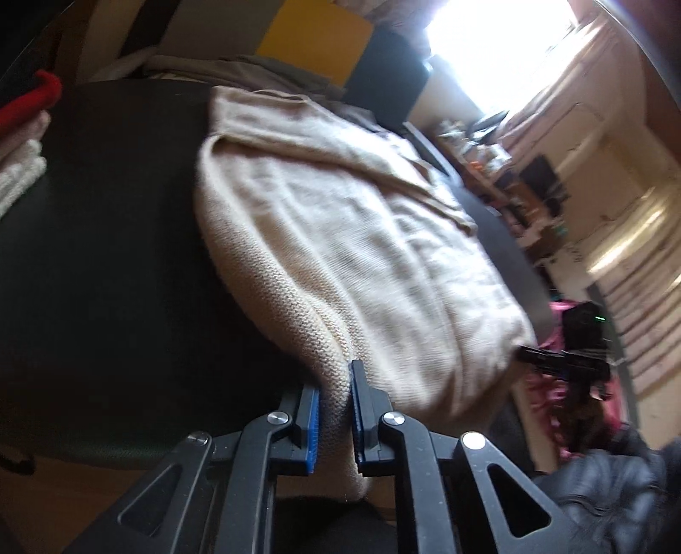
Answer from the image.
the point at <433, 396> depth from viewpoint = 190 mm.
estimated depth of the point at <254, 383> = 141 mm.
deeper object, the point at <481, 211> vs the point at <442, 277> = The point at <481, 211>.
sensor-to-point at <265, 159> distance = 236 mm.
the point at <527, 144> distance to camera = 1284 mm.
viewer distance to the point at <226, 306> = 157 mm.
